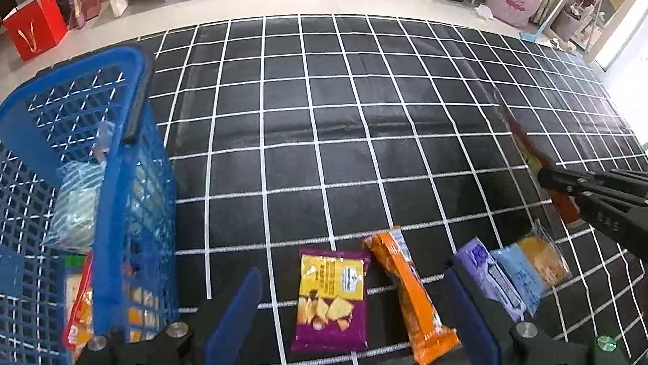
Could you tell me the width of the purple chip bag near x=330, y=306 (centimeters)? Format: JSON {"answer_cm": 5.0}
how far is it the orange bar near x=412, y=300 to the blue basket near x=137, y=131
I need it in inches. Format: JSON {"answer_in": 7.6}
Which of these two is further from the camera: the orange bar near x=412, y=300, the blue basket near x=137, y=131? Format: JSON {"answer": "orange bar"}
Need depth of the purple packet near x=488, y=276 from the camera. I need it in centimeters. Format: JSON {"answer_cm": 21.8}
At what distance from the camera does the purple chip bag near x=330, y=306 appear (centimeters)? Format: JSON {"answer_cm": 20.5}
